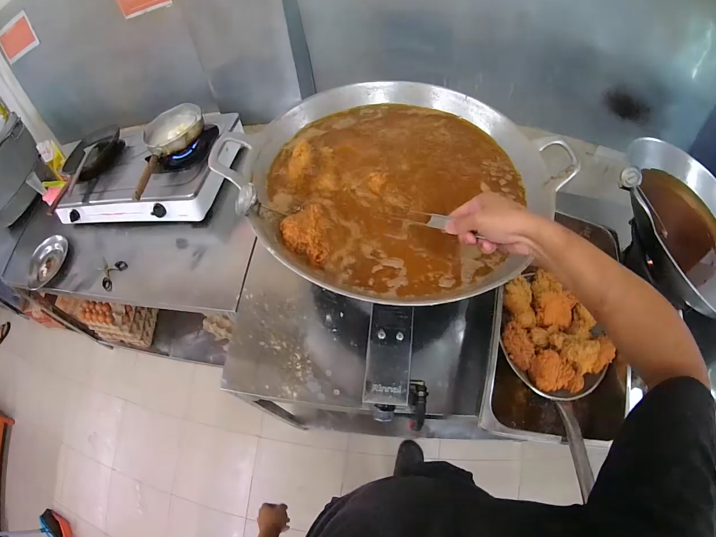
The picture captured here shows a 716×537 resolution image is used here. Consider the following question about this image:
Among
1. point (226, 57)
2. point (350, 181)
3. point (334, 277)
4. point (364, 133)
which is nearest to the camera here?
point (334, 277)

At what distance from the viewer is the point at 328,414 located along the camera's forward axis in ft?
4.610

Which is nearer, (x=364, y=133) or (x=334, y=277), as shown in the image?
(x=334, y=277)

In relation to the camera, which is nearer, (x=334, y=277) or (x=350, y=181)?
(x=334, y=277)

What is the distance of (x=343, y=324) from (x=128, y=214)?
72.2 cm

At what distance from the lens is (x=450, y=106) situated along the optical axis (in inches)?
27.80

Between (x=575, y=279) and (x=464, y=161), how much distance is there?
1.227 ft

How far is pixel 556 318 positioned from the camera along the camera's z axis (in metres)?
0.630

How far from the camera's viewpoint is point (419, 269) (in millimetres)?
514

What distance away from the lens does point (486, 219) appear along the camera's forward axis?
1.270ft

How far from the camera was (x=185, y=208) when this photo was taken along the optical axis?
0.869 metres

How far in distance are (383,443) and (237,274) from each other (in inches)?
36.10

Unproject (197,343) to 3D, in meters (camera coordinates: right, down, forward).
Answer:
(-0.720, 0.328, 1.428)

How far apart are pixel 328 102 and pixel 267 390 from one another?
62.9cm

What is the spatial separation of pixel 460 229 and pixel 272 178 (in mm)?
365

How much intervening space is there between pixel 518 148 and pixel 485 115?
11.6cm

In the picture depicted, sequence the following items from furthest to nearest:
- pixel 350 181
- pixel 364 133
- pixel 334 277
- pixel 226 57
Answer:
1. pixel 226 57
2. pixel 364 133
3. pixel 350 181
4. pixel 334 277

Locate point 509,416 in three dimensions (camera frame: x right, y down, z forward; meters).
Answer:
(0.313, 0.297, 0.623)

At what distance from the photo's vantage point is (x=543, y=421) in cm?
59.0

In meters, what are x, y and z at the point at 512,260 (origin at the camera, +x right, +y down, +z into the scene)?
(0.242, -0.015, 0.510)

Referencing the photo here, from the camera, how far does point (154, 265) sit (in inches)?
36.40

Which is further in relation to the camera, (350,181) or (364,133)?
(364,133)

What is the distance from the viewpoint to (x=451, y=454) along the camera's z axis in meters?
1.315
